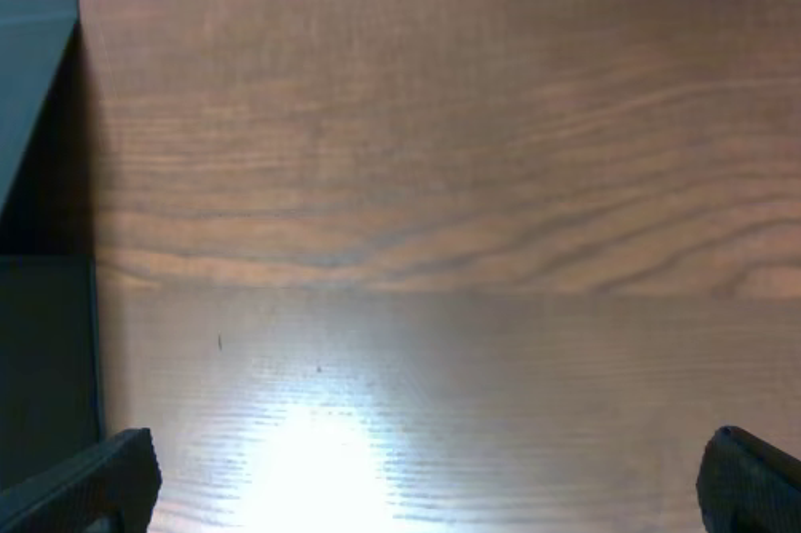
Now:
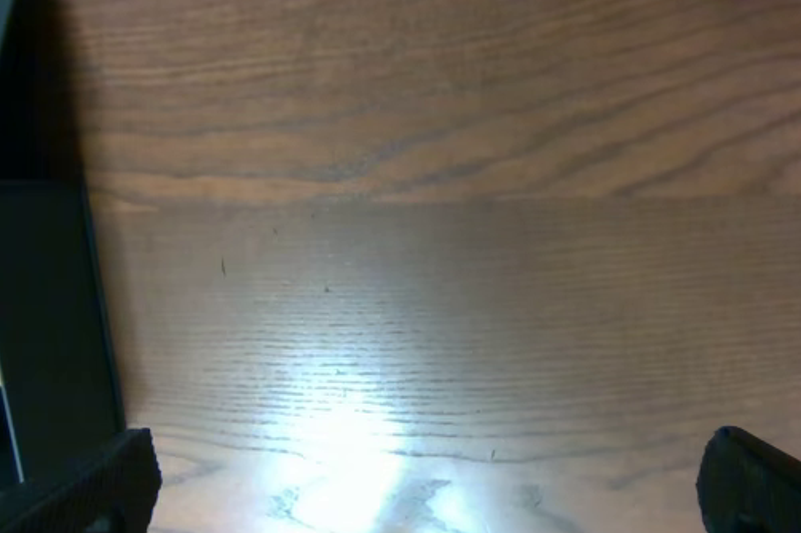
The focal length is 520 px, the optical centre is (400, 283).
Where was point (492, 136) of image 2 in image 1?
[480, 233]
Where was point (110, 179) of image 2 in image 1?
[118, 255]
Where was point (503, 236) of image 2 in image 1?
[489, 326]
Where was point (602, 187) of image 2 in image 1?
[581, 284]
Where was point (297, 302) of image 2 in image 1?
[290, 380]
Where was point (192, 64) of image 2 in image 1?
[205, 155]
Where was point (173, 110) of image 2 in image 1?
[183, 195]
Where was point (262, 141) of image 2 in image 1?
[265, 227]
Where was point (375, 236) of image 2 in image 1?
[368, 321]
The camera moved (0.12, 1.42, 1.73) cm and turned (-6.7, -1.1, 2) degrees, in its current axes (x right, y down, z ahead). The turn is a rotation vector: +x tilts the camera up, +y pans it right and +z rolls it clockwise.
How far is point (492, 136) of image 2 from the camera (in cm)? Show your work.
Match in image 1: (480, 233)
Lens distortion: small
Without the rotation = (480, 233) rotated by (6.7, 1.1, -2) degrees = (489, 167)
Parallax in y = 167 - 136 = 31 px
Pixels from centre = 167 - 283 = -116 px
Depth = (focal length × move down - pixels from centre × move ahead) / parallax = (520 × 1.42 - (-116) × 1.73) / 31 = (738.4 - (-200.68)) / 31 = 939.08 / 31 = 30.3 cm
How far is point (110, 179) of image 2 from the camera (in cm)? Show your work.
Match in image 1: (118, 255)
Lens distortion: small
Without the rotation = (118, 255) rotated by (6.7, 1.1, -2) degrees = (126, 204)
Parallax in y = 204 - 179 = 25 px
Pixels from centre = 204 - 283 = -79 px
Depth = (focal length × move down - pixels from centre × move ahead) / parallax = (520 × 1.42 - (-79) × 1.73) / 25 = (738.4 - (-136.67)) / 25 = 875.07 / 25 = 35.0 cm
